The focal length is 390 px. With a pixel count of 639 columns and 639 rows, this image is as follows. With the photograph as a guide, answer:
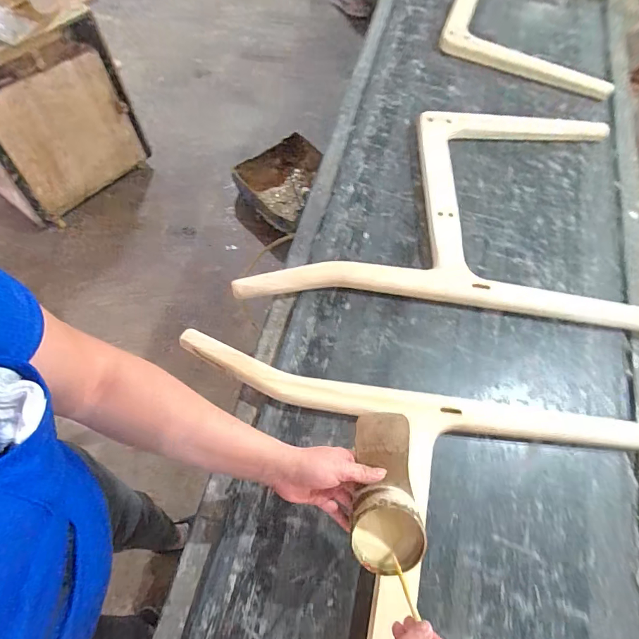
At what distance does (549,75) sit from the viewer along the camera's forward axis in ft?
3.65

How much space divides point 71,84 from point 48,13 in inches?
6.75

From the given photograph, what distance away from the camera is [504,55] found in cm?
110.9

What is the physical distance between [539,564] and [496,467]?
137 mm

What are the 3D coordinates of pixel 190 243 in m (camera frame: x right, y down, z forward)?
(-0.503, -0.288, 1.554)

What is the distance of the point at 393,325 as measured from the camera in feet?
2.29

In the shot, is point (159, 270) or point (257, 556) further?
point (159, 270)

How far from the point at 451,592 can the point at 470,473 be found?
16.4 centimetres

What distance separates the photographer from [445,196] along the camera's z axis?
807mm

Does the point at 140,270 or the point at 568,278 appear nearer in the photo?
the point at 568,278

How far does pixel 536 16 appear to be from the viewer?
1348 mm

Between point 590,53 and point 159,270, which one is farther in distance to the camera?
point 159,270

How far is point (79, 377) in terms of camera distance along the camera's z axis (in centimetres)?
34.2

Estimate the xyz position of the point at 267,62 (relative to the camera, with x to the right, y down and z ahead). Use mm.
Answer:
(-245, -1172, 1941)

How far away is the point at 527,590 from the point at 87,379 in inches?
24.02

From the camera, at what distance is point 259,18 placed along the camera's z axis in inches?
88.82

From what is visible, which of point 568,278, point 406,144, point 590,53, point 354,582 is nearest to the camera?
point 354,582

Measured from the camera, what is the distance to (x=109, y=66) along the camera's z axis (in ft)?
4.24

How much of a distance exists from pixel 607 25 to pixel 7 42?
1.65 m

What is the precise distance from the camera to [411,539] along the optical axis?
0.41 m

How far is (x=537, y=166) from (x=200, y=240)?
1.15 meters

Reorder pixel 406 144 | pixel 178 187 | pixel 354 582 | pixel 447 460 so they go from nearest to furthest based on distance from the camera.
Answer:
pixel 354 582 → pixel 447 460 → pixel 406 144 → pixel 178 187

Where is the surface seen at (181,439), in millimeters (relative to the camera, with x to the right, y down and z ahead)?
(-141, 123, 387)
